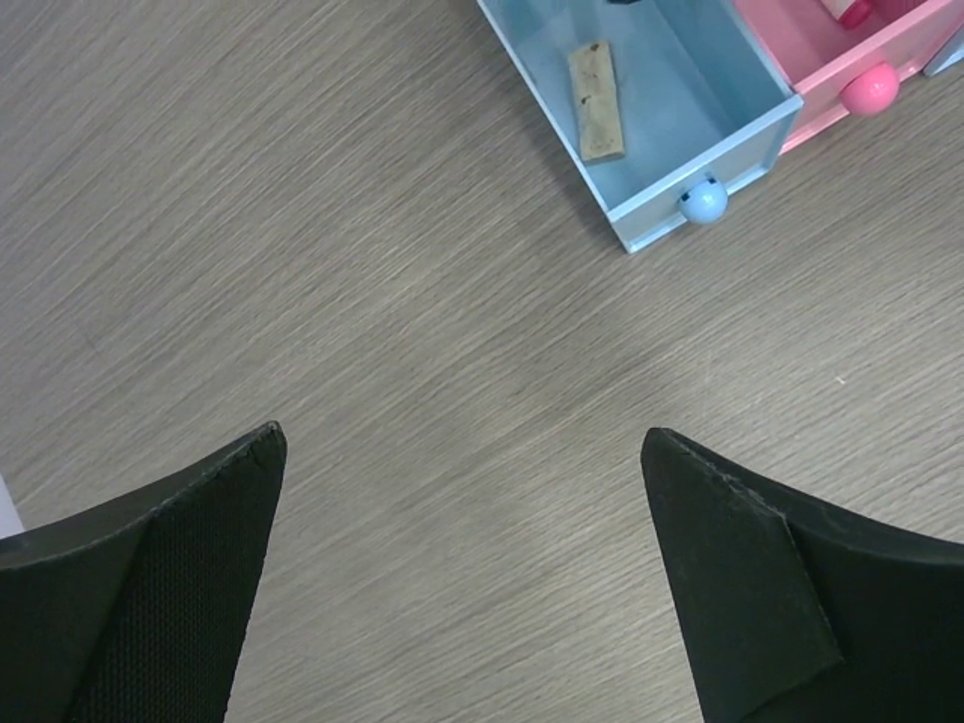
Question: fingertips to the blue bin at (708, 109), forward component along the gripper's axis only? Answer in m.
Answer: Looks like 0.186 m.

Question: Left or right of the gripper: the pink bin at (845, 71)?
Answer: For the pink bin at (845, 71), it's right.

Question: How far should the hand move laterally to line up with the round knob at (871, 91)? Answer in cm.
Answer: Best guess: 15.1 cm to the right.

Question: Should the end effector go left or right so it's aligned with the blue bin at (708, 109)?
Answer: Right.

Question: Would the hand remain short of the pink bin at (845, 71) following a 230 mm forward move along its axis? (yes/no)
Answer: no

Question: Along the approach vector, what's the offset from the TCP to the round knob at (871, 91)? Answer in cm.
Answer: About 13.8 cm, forward only.

